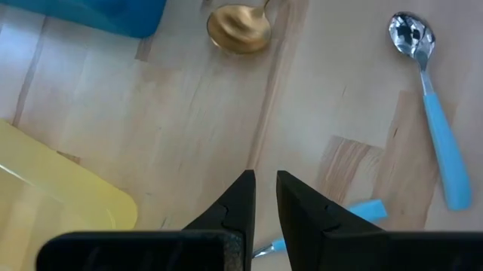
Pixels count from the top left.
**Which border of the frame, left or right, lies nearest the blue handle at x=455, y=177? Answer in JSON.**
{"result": "right"}

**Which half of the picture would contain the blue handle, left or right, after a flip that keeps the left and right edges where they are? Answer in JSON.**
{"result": "right"}

